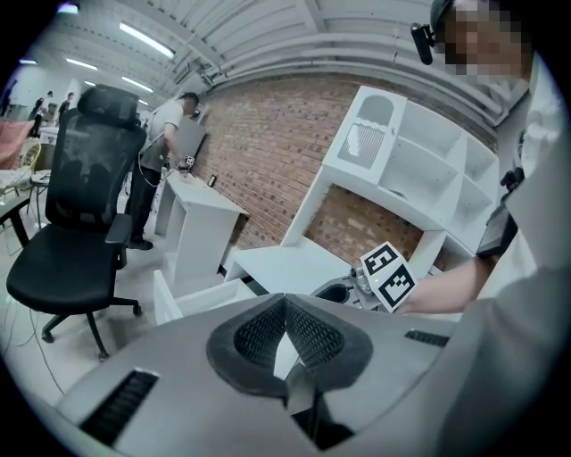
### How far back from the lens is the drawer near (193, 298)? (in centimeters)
33.2 centimeters.

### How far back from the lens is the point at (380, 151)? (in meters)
0.524 meters.

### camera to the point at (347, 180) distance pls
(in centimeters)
69.4 centimeters.

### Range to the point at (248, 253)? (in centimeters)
51.0 centimeters.

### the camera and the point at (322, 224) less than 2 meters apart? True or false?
True.

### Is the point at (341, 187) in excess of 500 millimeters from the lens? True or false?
True.

